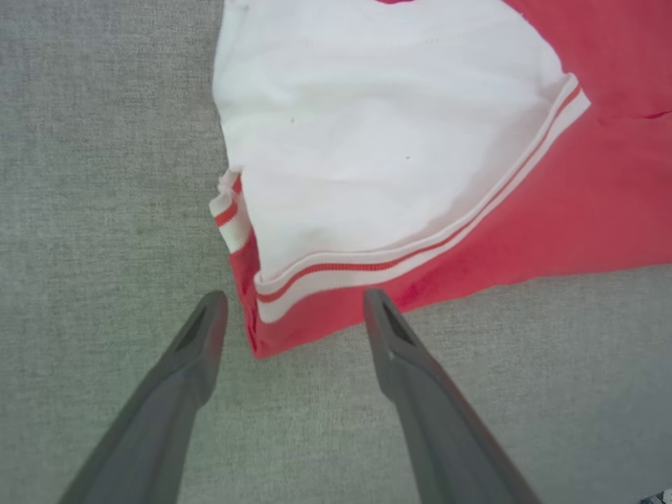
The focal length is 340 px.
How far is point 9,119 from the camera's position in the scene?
0.391 feet

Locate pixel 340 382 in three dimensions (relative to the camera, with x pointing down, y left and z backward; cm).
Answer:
(5.4, -0.2, -14.6)

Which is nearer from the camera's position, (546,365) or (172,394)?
(172,394)

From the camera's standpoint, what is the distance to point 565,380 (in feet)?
0.56

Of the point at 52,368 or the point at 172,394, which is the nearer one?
the point at 172,394

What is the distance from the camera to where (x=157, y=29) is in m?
0.14

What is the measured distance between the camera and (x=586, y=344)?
17.5 cm

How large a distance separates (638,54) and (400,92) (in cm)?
15.0

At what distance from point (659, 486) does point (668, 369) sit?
64 millimetres

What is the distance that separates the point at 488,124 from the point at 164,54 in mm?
144

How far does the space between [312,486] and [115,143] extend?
164 millimetres

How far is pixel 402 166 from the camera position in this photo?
14.6 cm

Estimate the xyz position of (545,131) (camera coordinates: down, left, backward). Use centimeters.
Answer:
(-5.6, -9.6, -16.4)

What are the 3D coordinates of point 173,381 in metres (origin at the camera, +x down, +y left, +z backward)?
(0.028, 0.035, -0.070)

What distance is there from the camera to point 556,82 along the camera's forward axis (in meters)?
0.17

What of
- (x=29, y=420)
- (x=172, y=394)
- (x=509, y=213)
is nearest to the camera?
(x=172, y=394)

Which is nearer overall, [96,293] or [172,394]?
[172,394]

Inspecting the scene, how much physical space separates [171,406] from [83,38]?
0.510ft

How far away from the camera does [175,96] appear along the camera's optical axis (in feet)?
0.44

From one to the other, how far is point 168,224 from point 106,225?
0.02m

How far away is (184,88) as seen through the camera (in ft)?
0.44

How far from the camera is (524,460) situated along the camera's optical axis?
16.9 cm

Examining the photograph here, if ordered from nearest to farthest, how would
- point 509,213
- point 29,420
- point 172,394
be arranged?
point 172,394, point 29,420, point 509,213
